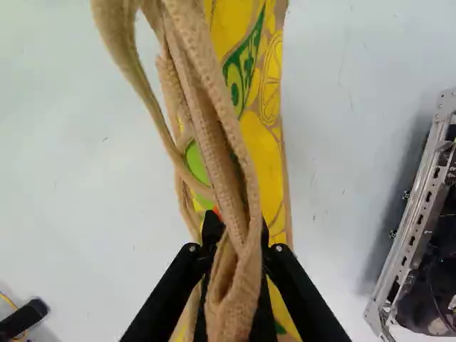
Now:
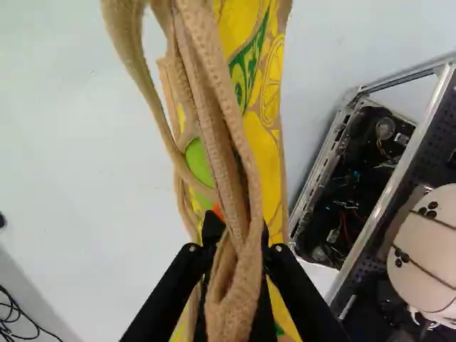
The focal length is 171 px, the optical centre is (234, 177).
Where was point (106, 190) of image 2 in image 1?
[144, 267]
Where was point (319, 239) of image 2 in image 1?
[438, 308]
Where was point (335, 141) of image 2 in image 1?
[440, 166]
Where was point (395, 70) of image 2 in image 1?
out of view
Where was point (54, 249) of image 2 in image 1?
[101, 333]
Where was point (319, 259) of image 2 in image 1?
[438, 333]
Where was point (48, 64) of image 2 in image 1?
[57, 140]
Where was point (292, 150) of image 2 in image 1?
[367, 182]
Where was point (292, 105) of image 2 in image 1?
[358, 123]
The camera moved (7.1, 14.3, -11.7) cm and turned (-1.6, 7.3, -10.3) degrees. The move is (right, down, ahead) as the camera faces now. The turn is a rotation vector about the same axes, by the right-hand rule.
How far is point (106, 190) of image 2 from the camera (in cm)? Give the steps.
In image 1: (144, 267)
Lens distortion: small
With the camera's turn undone = (144, 267) rotated by (1.6, -7.3, 10.3) degrees = (100, 248)
Shift in y = 248 - 190 = 58 px
Pixels from centre = 248 - 177 = 71 px
Depth = (focal length * move down - pixels from centre * move ahead) / shift = (171 * 14.3 - 71 * (-11.7)) / 58 = (2445.3 - (-830.7)) / 58 = 3276 / 58 = 56.5 cm
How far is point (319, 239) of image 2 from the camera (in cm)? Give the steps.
In image 1: (438, 308)
Lens distortion: too large to triangulate
Depth by eye: about 49.1 cm
